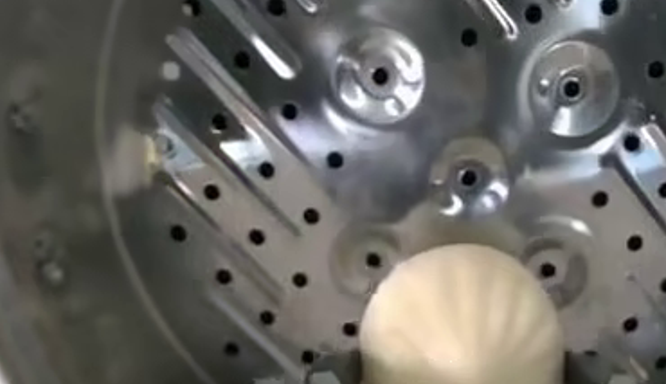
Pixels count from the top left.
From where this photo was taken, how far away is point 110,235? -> Point 110,235 sits about 24.2 cm away.
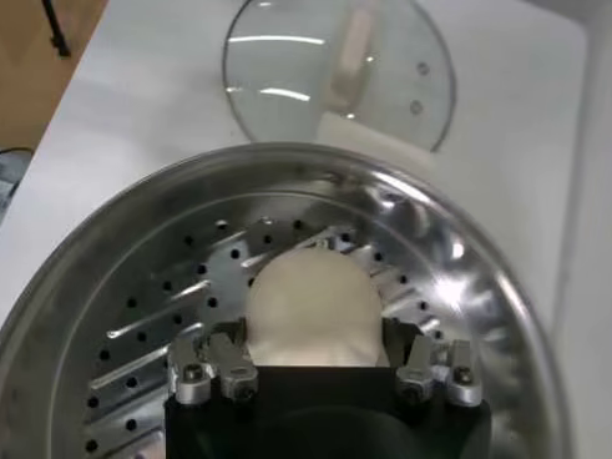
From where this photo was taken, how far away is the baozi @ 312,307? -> The baozi @ 312,307 sits about 22.4 cm away.
